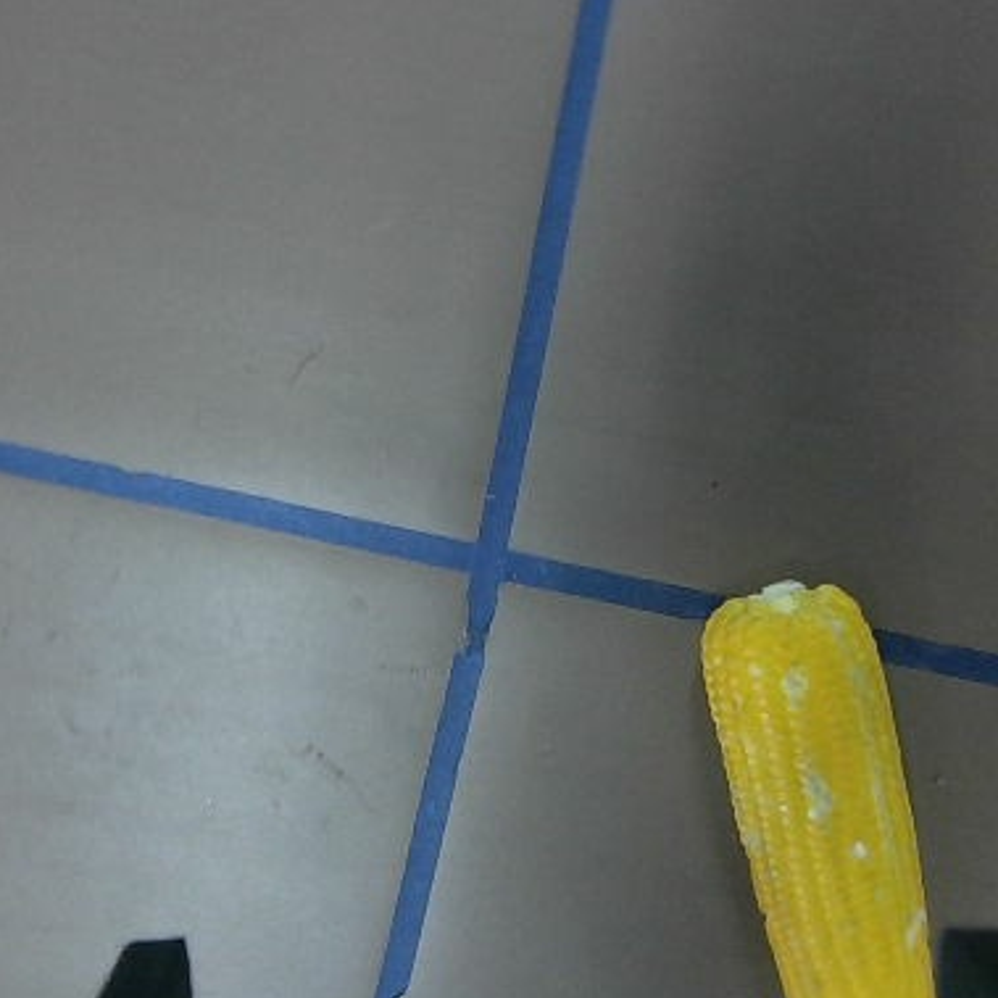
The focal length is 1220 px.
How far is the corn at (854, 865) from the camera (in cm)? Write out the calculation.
True size: about 4.7 cm
Edge pixels: (756, 888), (916, 852)
Size in pixels = sqrt((916 - 756)^2 + (888 - 852)^2) = 164 px
Distance from the camera = focal length * true size / size in pixels = 1220 * 4.7 / 164 = 35.0 cm
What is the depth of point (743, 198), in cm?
38.0
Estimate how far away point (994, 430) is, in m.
0.386
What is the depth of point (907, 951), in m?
0.359
